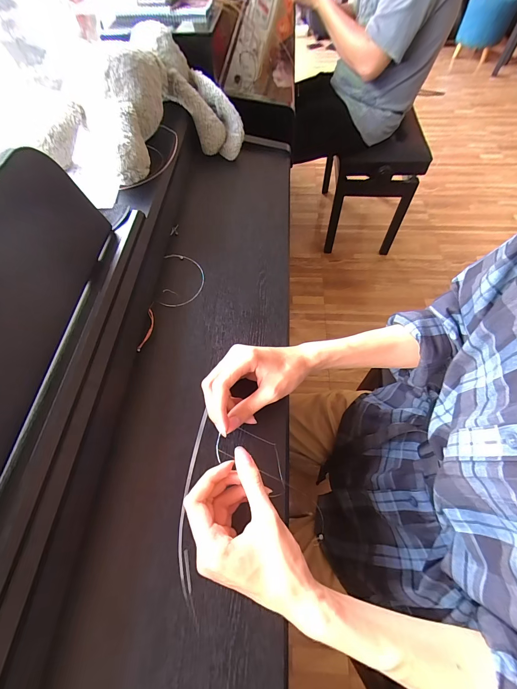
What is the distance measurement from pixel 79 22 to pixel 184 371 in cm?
89.9

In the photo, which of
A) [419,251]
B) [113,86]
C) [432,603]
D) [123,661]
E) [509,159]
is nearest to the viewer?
[123,661]

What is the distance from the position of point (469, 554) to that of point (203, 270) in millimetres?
465

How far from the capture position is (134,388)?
360mm

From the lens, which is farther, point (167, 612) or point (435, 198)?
point (435, 198)

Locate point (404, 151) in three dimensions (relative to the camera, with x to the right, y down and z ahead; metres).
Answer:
(0.535, -0.709, 1.090)

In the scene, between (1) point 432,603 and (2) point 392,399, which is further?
(2) point 392,399

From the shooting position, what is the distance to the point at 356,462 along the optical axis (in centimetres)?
47.5

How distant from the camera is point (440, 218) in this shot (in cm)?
157.7

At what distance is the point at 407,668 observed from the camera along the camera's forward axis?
22.7cm

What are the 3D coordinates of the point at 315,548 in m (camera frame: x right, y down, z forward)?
(0.095, 0.342, 0.498)

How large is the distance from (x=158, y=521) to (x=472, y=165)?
2387mm

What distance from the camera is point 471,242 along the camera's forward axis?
4.881 feet

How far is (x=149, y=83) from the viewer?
0.466 m

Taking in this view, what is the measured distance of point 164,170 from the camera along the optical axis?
472 mm

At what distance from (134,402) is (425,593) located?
412 mm

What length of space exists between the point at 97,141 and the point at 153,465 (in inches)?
19.11

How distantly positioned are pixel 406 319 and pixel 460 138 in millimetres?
2299

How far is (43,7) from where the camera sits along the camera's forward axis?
2.294ft

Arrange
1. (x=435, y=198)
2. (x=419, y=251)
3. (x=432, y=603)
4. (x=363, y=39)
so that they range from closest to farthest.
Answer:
1. (x=432, y=603)
2. (x=363, y=39)
3. (x=419, y=251)
4. (x=435, y=198)

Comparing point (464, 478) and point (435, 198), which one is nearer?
point (464, 478)

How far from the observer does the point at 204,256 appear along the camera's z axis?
18.11 inches

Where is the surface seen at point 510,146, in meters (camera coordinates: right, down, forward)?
(1.593, -1.250, 1.875)
